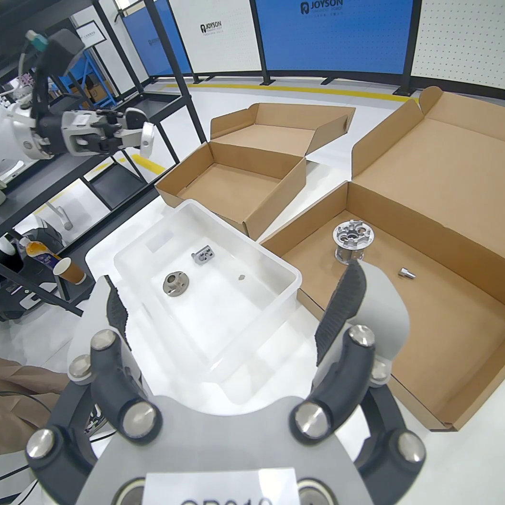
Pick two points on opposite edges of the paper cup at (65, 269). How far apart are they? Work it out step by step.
Actual size: about 11.4 cm
Opposite edges: (58, 262), (80, 283)
Size in pixels = sqrt((80 - 58)^2 + (283 - 262)^2) = 30 px
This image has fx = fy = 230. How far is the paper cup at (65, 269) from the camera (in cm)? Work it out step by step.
Depth = focal length * actual size / size in pixels = 230 * 11.4 / 30 = 87.4 cm
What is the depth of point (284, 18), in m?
1.790
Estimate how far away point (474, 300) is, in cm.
30.0
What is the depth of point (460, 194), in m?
0.320
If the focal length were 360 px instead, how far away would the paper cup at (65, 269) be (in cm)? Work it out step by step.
Depth = focal length * actual size / size in pixels = 360 * 11.4 / 30 = 136.8 cm
